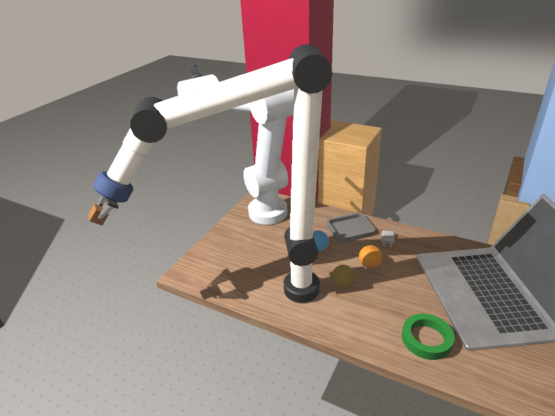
From the laptop at pixel (501, 283) to the charger at pixel (388, 237) it is 12.5 in.
Between the laptop at pixel (501, 283) and the charger at pixel (388, 237), the nearer to the camera turns out to be the laptop.
As the crow flies, the block at pixel (96, 214) to the tray at pixel (350, 227) is 29.4 in.
The tray at pixel (350, 227) lies at roughly 52.7 in from the camera.
